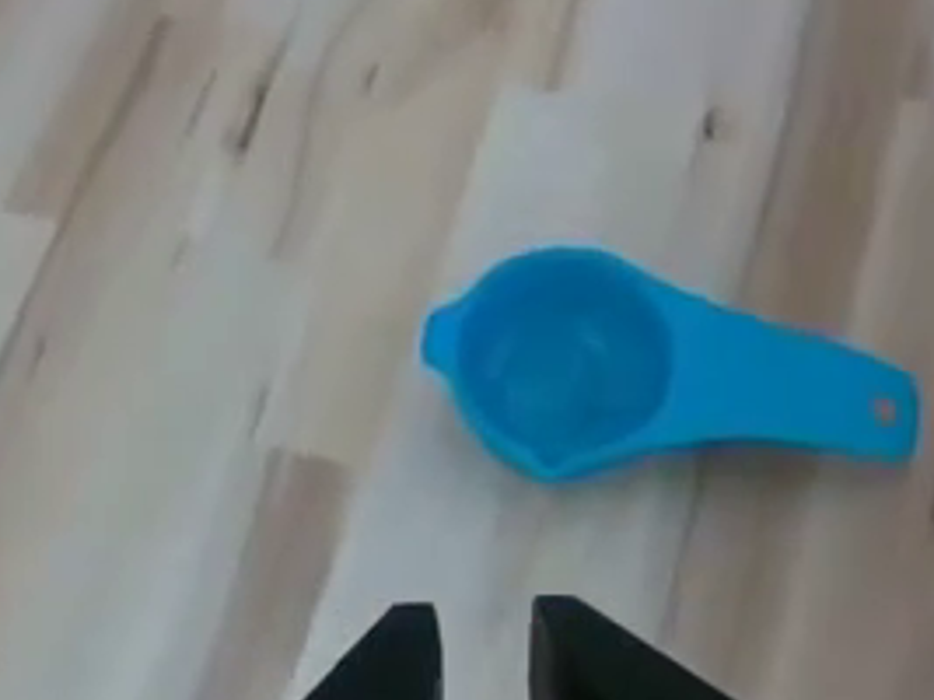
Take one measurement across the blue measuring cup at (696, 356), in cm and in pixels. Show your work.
Actual span: about 11.6 cm
Edge pixels: (439, 372), (848, 347)
Span in pixels = sqrt((848 - 439)^2 + (372 - 347)^2) = 410 px
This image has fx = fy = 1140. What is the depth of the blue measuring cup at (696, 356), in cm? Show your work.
Depth = focal length * actual span / span in pixels = 1140 * 11.6 / 410 = 32.3 cm
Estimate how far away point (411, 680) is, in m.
0.09
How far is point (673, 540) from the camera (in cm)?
33.6
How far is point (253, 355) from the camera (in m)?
0.37
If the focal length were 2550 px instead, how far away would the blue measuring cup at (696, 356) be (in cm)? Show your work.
Depth = focal length * actual span / span in pixels = 2550 * 11.6 / 410 = 72.1 cm
